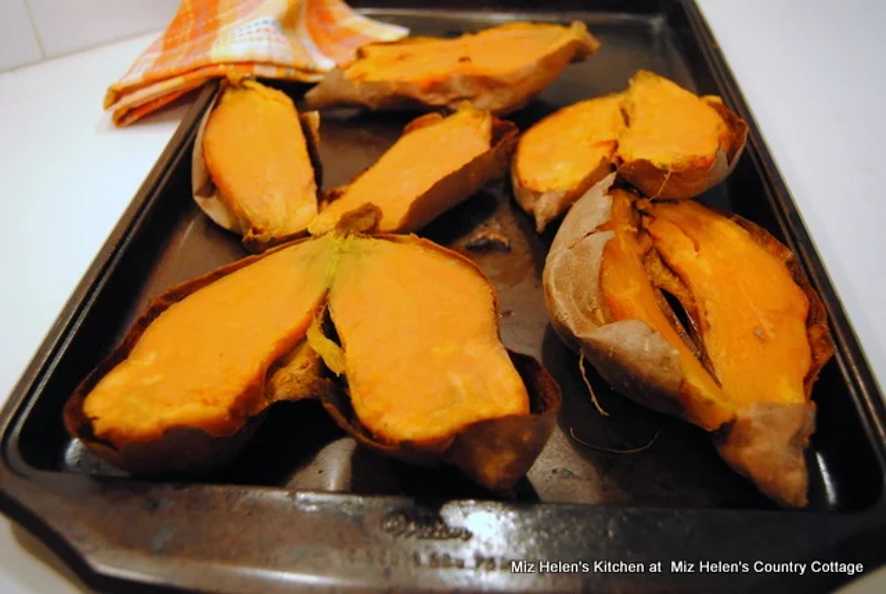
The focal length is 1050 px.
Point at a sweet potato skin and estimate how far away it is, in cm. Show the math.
Position in the image: (655, 359)
Edge pixels: (553, 248), (807, 478)
Apparent span = sqrt((807 - 553)**2 + (478 - 248)**2) = 343 px
True span ~ 11.8 cm
Depth = focal length * true span / apparent span = 1050 * 11.8 / 343 = 36.1 cm
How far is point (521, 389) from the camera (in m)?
0.351
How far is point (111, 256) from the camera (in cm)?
42.4
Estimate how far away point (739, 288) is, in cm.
39.7
